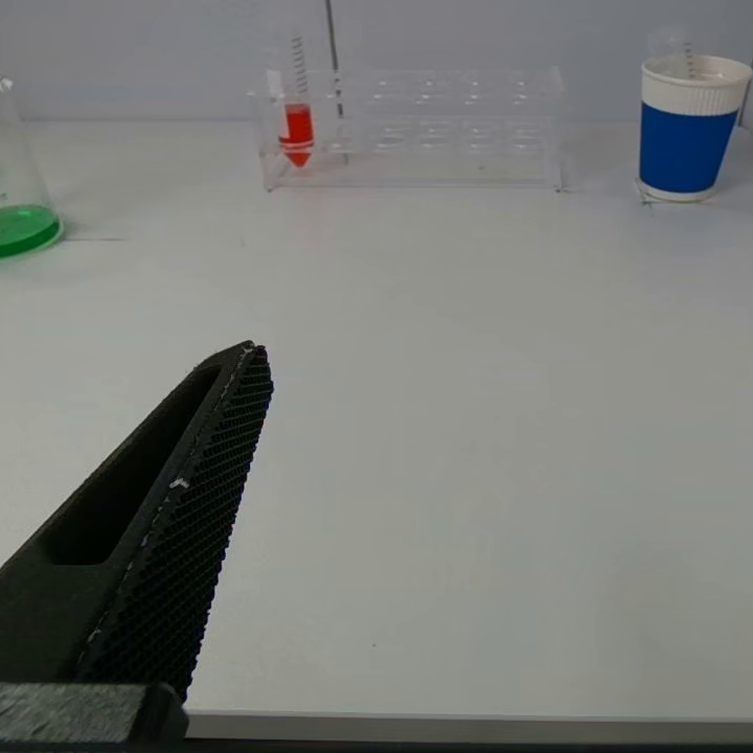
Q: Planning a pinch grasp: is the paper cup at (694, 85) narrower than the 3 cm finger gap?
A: no
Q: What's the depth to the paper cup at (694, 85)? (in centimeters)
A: 45.9 cm
